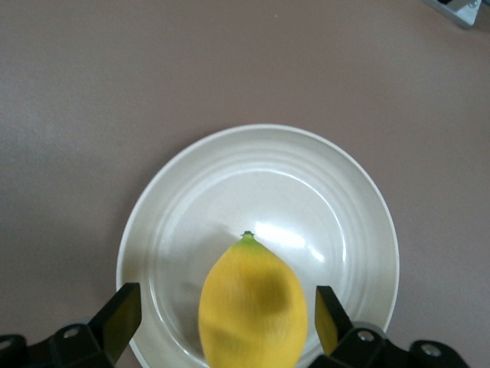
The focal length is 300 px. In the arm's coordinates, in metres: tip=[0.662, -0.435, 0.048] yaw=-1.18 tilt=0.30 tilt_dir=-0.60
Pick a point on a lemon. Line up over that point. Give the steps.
Lemon: at (253, 306)
Going straight down, the gripper lands at: (228, 299)
Error right in the image: about 0.011 m
Error up in the image: about -0.001 m
Image right, in the arm's axes = (cos(yaw), sin(yaw)) = (cos(-1.18), sin(-1.18)) = (0.381, -0.925)
Image up, in the arm's axes = (-sin(yaw), cos(yaw)) = (0.925, 0.381)
Move = error right * image right + error up * image up = 0.011 * (0.381, -0.925) + (-0.001) * (0.925, 0.381) = (0.003, -0.011) m
Target = tip + move = (0.662, -0.435) + (0.003, -0.011) = (0.665, -0.446) m
Distance to move = sqrt(0.003^2 + (-0.011)^2) = 0.011 m
Lined up to begin with (within 0.02 m)? 0.011 < 0.02, so yes
